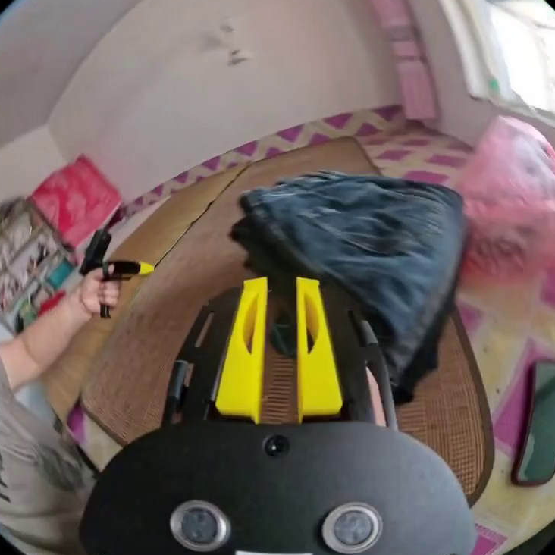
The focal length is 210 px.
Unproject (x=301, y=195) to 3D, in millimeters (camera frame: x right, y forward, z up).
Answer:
(62, 537, 214)

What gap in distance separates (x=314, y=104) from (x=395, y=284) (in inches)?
92.07

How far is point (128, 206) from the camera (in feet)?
10.552

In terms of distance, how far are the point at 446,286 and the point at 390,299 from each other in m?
0.134

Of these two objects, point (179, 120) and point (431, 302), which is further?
point (179, 120)

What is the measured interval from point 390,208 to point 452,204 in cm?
15.8

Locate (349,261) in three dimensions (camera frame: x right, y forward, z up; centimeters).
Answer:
(12.0, 34.5, 2.7)

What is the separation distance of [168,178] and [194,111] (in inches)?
42.40

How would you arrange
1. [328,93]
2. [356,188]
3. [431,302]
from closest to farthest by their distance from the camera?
1. [431,302]
2. [356,188]
3. [328,93]

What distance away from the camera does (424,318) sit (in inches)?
11.04

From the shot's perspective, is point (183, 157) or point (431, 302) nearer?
point (431, 302)

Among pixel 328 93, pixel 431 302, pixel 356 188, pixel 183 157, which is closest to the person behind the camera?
pixel 431 302

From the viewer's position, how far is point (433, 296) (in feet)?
0.953

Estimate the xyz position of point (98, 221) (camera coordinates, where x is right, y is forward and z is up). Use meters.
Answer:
(-2.975, 2.775, 0.929)

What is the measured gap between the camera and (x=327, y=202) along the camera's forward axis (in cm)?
50.2

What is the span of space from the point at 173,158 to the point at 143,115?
77.7 cm

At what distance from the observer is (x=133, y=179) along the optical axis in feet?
9.187

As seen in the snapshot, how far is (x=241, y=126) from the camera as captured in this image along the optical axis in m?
2.092

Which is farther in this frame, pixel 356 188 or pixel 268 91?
pixel 268 91

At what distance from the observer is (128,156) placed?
251.1 cm

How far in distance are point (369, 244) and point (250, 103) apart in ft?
7.918

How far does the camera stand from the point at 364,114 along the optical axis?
1.716 m

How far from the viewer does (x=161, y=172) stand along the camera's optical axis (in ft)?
8.758
